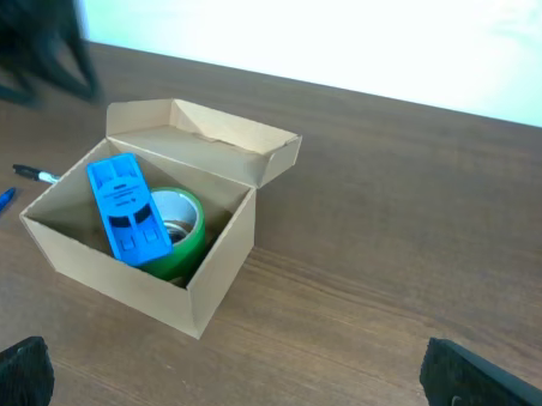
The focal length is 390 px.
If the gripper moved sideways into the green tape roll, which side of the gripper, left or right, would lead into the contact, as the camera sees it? Left
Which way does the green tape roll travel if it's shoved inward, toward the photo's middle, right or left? Right
